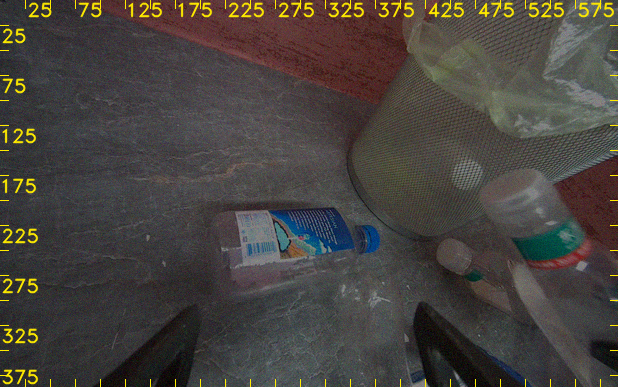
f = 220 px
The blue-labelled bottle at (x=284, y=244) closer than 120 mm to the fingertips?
yes
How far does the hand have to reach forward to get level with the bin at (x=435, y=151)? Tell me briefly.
It's 181 mm.
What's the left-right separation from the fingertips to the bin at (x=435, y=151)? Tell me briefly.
Roughly 152 mm right for the bin at (x=435, y=151).
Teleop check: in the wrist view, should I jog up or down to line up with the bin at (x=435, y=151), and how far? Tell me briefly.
Nudge it 14 mm up.
